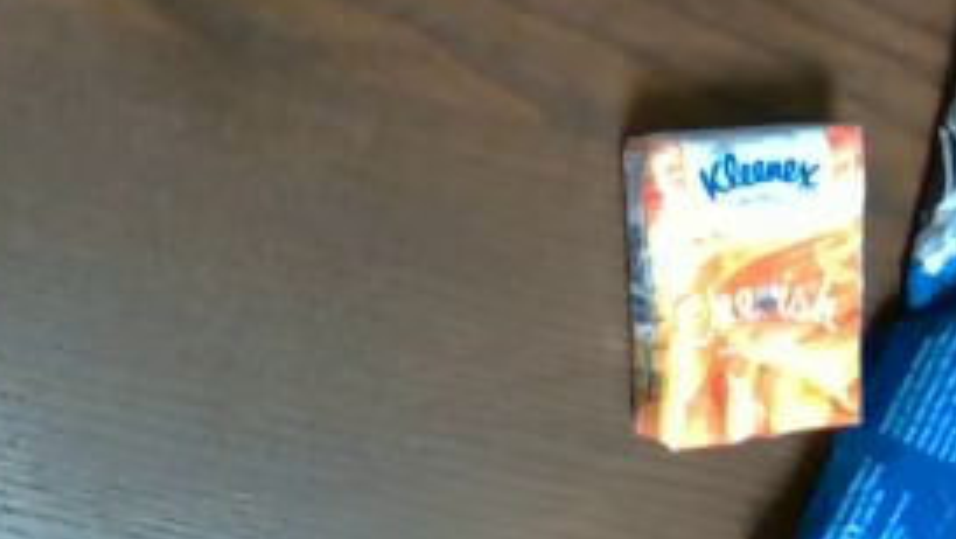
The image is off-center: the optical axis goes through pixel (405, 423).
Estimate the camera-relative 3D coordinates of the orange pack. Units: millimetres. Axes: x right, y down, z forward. (76, -51, 259)
